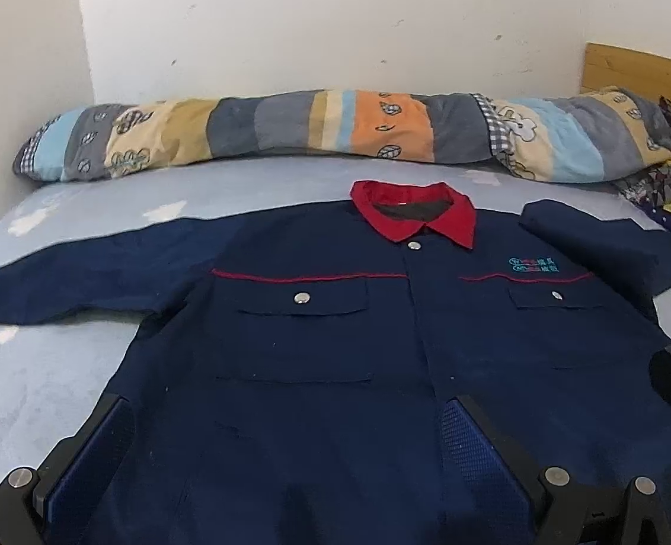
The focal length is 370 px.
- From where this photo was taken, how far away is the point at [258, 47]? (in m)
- 1.049 m.
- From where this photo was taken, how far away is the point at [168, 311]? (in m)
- 0.306 m.
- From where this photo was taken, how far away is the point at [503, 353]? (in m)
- 0.276 m.
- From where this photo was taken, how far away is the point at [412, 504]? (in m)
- 0.175 m.
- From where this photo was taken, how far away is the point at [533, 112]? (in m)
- 0.715 m.
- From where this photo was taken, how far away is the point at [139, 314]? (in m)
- 0.325 m.
